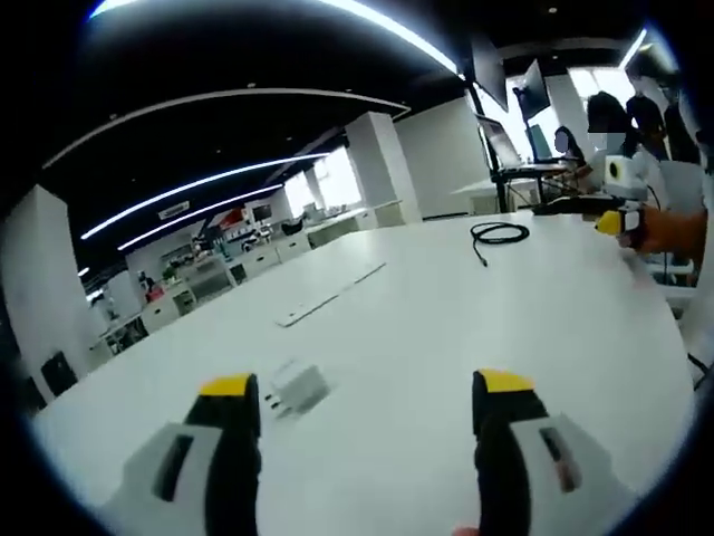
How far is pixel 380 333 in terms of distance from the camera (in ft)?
0.984

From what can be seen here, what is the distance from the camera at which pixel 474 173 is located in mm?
4368

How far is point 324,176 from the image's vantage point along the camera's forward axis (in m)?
6.093

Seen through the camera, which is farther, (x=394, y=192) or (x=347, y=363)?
(x=394, y=192)

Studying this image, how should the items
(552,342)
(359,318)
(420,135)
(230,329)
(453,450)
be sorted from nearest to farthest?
(453,450) → (552,342) → (359,318) → (230,329) → (420,135)

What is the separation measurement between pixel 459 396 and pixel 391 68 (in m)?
3.856

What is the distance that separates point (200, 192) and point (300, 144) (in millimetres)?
2718

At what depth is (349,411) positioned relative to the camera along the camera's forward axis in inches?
7.11

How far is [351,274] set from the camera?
619 mm

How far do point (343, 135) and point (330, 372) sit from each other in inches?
221.19

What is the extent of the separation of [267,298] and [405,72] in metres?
3.861

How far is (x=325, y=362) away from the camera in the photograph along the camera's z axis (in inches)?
10.44

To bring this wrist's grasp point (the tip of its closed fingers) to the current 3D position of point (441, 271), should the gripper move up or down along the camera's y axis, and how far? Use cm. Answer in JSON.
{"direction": "up", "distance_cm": 4.2}

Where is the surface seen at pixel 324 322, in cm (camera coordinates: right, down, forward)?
(-6.4, 9.1, 38.1)

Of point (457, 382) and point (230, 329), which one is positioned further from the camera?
point (230, 329)

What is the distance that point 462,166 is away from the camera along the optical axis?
4506mm

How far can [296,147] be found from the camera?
464.7cm

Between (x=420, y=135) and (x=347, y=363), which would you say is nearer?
(x=347, y=363)

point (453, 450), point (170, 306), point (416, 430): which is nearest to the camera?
point (453, 450)

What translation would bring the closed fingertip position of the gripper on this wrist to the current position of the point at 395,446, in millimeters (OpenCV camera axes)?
(27, 79, 9)

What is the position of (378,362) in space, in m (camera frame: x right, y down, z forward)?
(0.018, 0.103, 0.241)

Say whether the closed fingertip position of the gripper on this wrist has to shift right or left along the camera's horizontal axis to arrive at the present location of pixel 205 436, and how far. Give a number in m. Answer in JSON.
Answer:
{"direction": "left", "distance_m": 0.049}

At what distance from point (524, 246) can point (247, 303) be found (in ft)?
2.427

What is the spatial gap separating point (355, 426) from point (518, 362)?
15.5 centimetres

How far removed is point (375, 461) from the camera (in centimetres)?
12.3

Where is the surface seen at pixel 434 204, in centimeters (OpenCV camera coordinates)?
(172.0, -148.9, 529.7)

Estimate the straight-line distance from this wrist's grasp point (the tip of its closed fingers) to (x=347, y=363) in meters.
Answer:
0.143
